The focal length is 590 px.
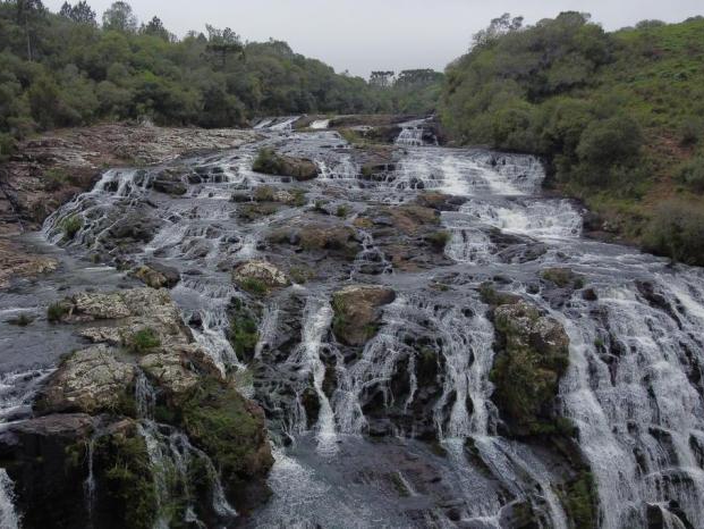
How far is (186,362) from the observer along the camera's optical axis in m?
13.0

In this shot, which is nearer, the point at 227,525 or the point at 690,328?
the point at 227,525

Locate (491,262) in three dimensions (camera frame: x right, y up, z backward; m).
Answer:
(5.26, 0.07, -22.38)

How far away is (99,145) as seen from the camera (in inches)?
1391

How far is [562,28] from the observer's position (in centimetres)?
4854

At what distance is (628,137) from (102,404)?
2830 centimetres

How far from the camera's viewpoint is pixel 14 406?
36.3 ft

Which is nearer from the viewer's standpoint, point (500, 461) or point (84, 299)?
point (500, 461)

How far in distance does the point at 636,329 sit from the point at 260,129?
1690 inches

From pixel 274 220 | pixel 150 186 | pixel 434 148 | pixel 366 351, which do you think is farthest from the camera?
pixel 434 148

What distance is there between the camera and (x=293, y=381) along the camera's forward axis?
1469cm

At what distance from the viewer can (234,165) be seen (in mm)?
33035

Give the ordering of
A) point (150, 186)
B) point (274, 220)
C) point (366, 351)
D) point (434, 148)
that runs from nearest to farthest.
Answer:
point (366, 351), point (274, 220), point (150, 186), point (434, 148)

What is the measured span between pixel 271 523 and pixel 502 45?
4762cm

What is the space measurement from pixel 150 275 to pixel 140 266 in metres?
1.23

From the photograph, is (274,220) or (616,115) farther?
(616,115)

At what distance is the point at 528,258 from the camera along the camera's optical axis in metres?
22.3

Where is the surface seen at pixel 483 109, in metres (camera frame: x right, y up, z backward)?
(9.70, 11.41, -43.71)

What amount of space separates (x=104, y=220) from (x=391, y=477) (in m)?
17.9

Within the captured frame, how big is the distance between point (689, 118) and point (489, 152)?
11257 mm

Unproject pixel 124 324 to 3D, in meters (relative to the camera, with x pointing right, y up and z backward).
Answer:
(-5.57, -1.45, -14.62)

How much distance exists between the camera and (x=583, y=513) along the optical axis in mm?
12214

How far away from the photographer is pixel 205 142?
42.2 m
